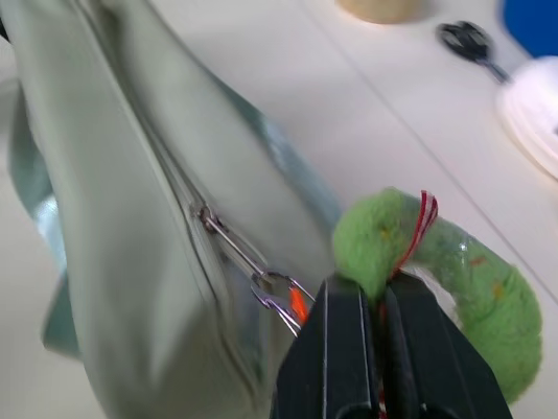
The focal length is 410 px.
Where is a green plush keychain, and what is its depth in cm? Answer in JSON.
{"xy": [377, 237], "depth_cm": 8.7}
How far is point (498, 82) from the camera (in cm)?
44.3
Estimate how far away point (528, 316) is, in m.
0.10
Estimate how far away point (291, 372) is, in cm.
6.4
